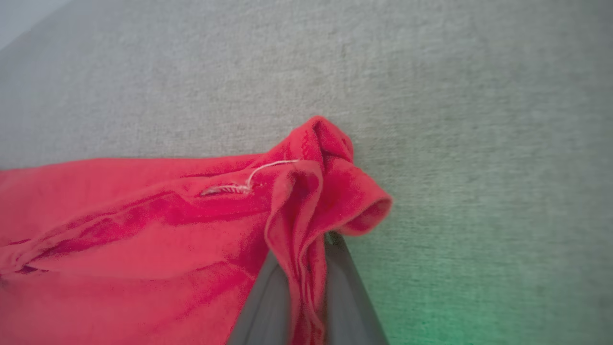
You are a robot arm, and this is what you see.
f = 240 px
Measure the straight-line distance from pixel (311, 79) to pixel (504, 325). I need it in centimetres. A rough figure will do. Around 12 cm.
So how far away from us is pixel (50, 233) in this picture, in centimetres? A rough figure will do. Somewhere near 15 cm.
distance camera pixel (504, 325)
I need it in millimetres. I'd say 77 mm.
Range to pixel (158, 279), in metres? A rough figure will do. Maybe 0.11 m.
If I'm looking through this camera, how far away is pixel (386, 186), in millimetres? Estimated at 96 mm.
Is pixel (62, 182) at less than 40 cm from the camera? Yes
